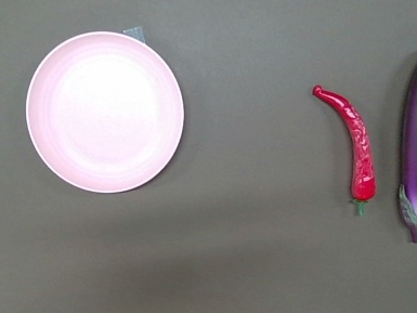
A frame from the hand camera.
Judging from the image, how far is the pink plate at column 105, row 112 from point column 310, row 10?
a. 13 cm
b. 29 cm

b

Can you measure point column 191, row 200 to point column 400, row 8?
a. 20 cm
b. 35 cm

b

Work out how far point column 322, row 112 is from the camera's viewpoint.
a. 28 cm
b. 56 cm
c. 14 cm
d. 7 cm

b

